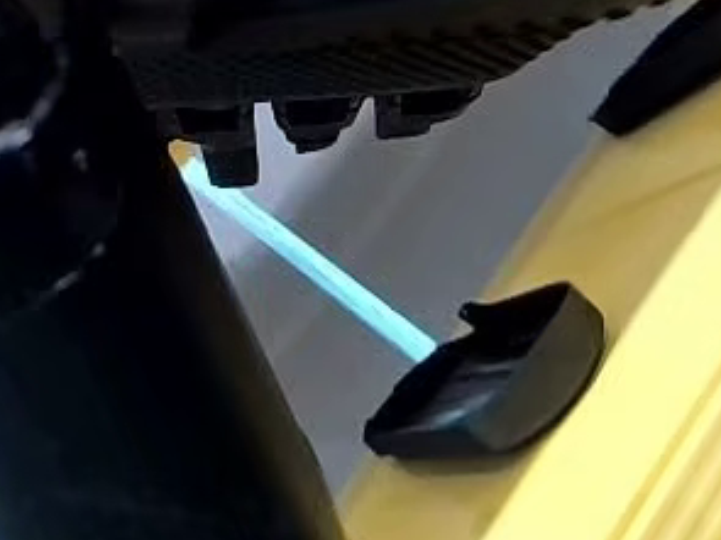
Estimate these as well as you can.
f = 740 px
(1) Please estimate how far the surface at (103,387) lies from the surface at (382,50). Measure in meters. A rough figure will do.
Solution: 0.04m
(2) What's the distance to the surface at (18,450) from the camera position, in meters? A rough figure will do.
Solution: 0.06m
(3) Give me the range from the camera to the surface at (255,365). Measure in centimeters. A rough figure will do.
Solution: 7cm
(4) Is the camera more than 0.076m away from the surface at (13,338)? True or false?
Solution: false
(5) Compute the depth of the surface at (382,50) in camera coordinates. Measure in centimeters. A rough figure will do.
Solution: 7cm
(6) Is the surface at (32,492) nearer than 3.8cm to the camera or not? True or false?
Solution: false
